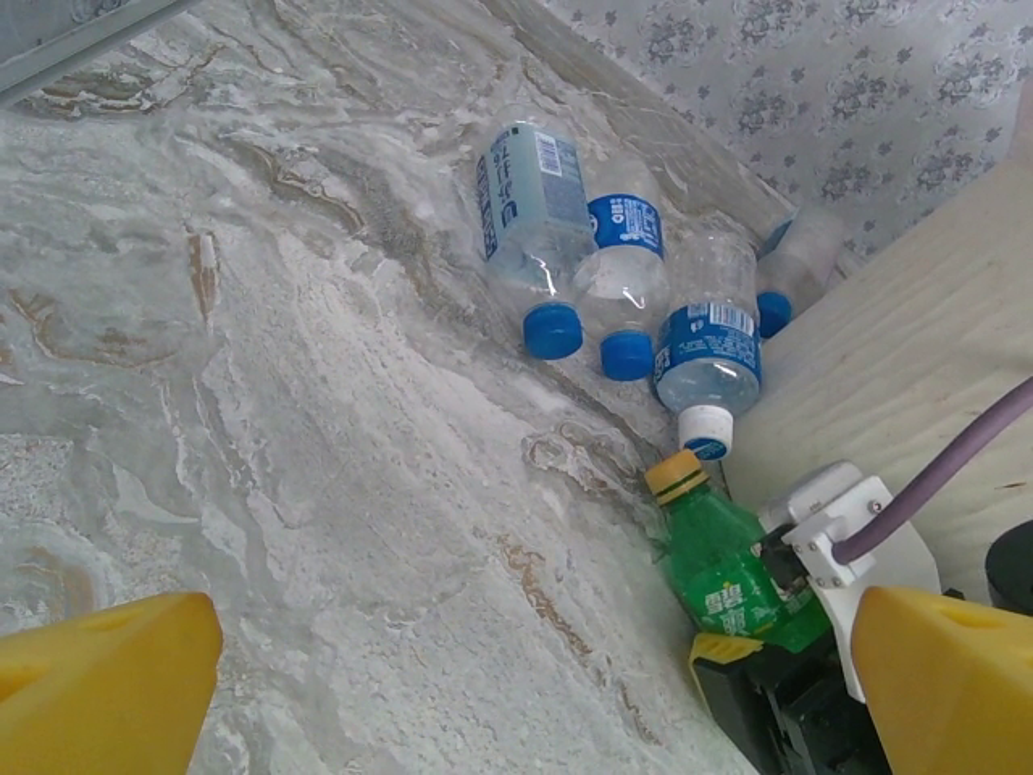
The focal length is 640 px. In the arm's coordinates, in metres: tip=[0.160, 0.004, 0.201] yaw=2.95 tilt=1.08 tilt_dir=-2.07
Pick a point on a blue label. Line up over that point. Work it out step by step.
Blue label: pixel (625, 218)
Going straight down, the gripper lands at: (286, 718)
Error right in the picture ≈ 0.139 m
Error up in the picture ≈ 0.277 m
Picture right, in the arm's axes = (cos(yaw), sin(yaw)) = (cos(2.95), sin(2.95)) = (-0.982, 0.190)
Picture up, in the arm's axes = (-sin(yaw), cos(yaw)) = (-0.190, -0.982)
Move = error right × picture right + error up × picture up = 0.139 × (-0.982, 0.190) + 0.277 × (-0.190, -0.982) = (-0.189, -0.246) m
New position = tip + move = (0.160, 0.004) + (-0.189, -0.246) = (-0.029, -0.242) m
Length of the move = √((-0.189)² + (-0.246)²) = 0.310 m
Lined up already (within 0.02 m)? 0.310 ≥ 0.02, so no
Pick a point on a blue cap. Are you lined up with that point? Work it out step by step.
Blue cap: pixel (551, 323)
Going straight down, the gripper lands at: (286, 718)
Error right in the picture ≈ 0.095 m
Error up in the picture ≈ 0.192 m
Picture right, in the arm's axes = (cos(yaw), sin(yaw)) = (cos(2.95), sin(2.95)) = (-0.982, 0.190)
Picture up, in the arm's axes = (-sin(yaw), cos(yaw)) = (-0.190, -0.982)
Move = error right × picture right + error up × picture up = 0.095 × (-0.982, 0.190) + 0.192 × (-0.190, -0.982) = (-0.130, -0.170) m
New position = tip + move = (0.160, 0.004) + (-0.130, -0.170) = (0.030, -0.166) m
Length of the move = √((-0.130)² + (-0.170)²) = 0.214 m
Lined up (within 0.02 m)? 0.214 ≥ 0.02, so no
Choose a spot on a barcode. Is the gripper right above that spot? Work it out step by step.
Barcode: pixel (546, 144)
Going straight down, the gripper lands at: (286, 718)
Error right in the picture ≈ 0.081 m
Error up in the picture ≈ 0.307 m
Picture right, in the arm's axes = (cos(yaw), sin(yaw)) = (cos(2.95), sin(2.95)) = (-0.982, 0.190)
Picture up, in the arm's axes = (-sin(yaw), cos(yaw)) = (-0.190, -0.982)
Move = error right × picture right + error up × picture up = 0.081 × (-0.982, 0.190) + 0.307 × (-0.190, -0.982) = (-0.138, -0.286) m
New position = tip + move = (0.160, 0.004) + (-0.138, -0.286) = (0.022, -0.282) m
Length of the move = √((-0.138)² + (-0.286)²) = 0.318 m
Lined up (within 0.02 m)? 0.318 ≥ 0.02, so no
